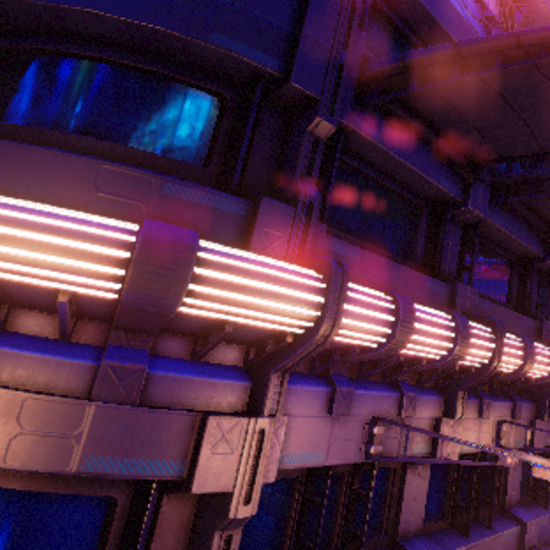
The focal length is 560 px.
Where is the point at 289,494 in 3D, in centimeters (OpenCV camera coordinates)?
(31, 307, 899)

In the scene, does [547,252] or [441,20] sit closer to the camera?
[441,20]

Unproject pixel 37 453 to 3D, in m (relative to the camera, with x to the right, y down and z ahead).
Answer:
(-2.13, 1.57, 6.14)

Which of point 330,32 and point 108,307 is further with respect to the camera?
point 330,32

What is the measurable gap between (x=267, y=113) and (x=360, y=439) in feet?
16.4

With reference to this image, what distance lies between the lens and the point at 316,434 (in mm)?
8165

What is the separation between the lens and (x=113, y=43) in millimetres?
6896

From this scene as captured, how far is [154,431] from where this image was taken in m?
6.45

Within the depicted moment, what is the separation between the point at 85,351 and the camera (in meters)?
6.47

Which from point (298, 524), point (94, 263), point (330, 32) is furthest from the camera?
point (298, 524)

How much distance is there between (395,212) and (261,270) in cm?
498

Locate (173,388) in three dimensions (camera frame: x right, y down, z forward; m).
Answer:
(-1.02, 1.14, 6.66)

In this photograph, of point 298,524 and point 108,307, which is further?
point 298,524

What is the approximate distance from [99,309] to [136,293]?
30.4 inches

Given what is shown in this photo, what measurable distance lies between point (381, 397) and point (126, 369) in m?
4.36

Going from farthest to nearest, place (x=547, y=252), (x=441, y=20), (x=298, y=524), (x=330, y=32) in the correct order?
(x=547, y=252), (x=441, y=20), (x=298, y=524), (x=330, y=32)

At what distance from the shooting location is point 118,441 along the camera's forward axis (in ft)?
20.7

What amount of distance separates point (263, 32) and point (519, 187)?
7325 millimetres

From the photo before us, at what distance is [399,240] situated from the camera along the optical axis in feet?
34.6

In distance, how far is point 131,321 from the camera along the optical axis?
622 cm

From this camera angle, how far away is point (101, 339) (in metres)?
6.58

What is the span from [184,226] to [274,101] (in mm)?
2141

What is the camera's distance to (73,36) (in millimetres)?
6970
